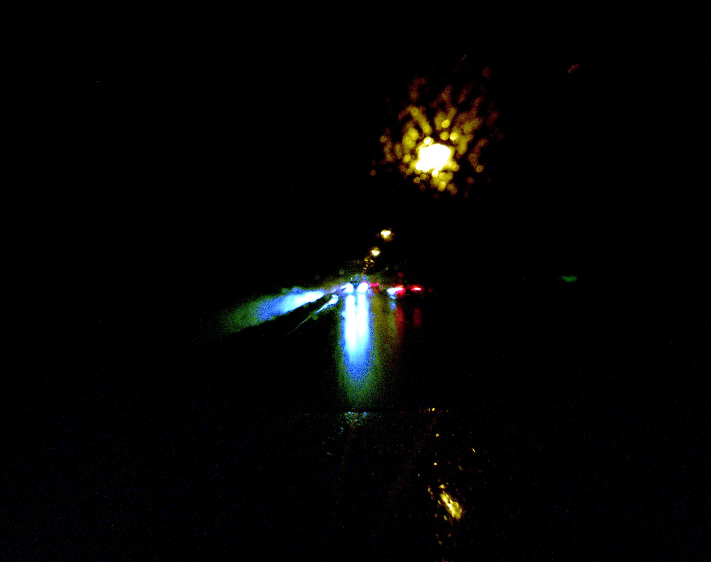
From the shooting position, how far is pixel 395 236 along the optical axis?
19739mm

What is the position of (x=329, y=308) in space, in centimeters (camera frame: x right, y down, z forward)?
(-175, 155, 1581)

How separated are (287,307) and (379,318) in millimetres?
4378

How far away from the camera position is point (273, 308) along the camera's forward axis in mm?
9974

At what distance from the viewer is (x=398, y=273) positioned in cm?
4340

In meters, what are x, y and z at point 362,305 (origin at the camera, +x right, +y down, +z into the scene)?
(0.36, 1.46, 16.70)

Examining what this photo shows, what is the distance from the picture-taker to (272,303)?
397 inches

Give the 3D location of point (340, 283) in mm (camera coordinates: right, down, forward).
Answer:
(-3156, -49, 46343)

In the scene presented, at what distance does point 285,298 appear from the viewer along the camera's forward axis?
11.5 metres

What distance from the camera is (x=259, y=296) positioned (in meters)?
8.80

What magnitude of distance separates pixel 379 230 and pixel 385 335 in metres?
11.2

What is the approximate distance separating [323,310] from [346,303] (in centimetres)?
394

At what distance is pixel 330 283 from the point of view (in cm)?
3187

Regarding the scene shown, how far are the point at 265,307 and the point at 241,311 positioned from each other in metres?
1.69

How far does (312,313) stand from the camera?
12301 mm

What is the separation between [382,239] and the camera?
20.9 metres

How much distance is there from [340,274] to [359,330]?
1543 inches
